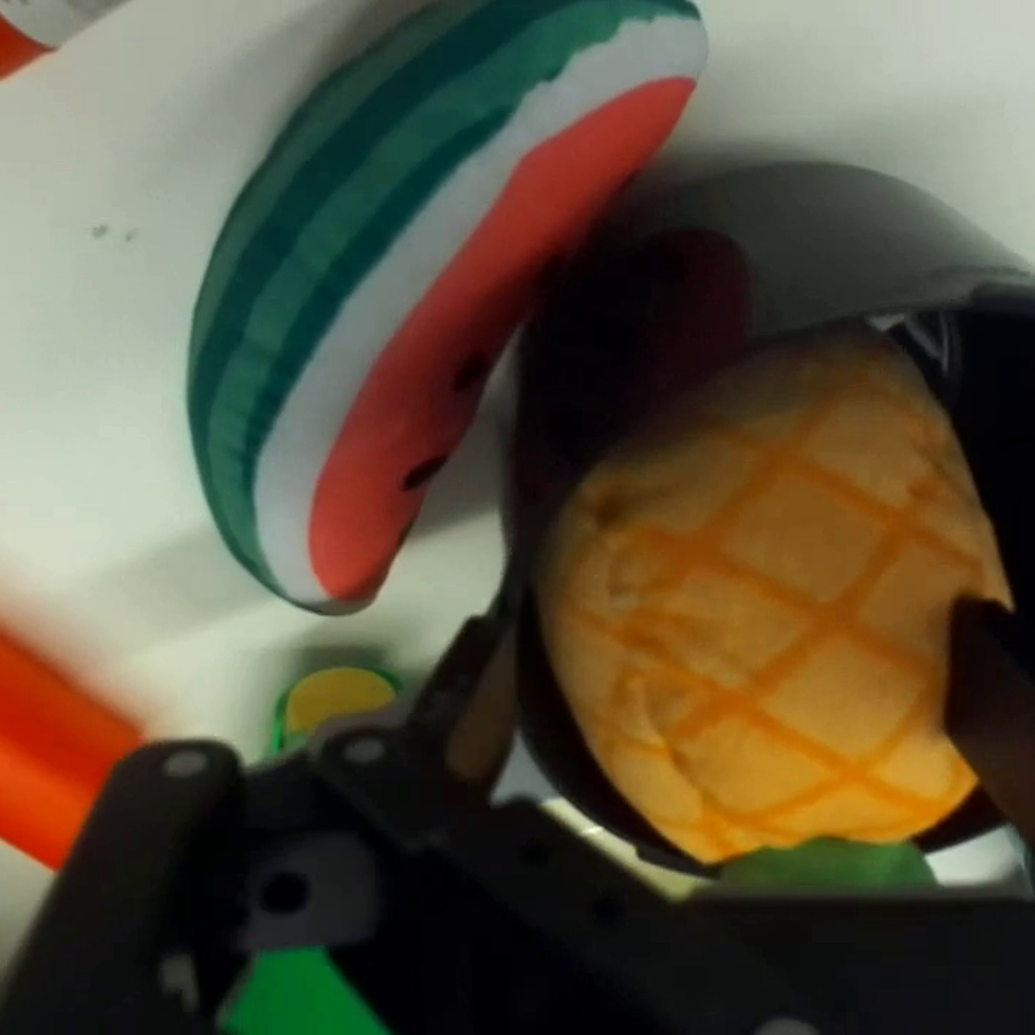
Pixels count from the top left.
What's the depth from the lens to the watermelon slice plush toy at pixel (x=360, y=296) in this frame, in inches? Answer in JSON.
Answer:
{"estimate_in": 6.3}
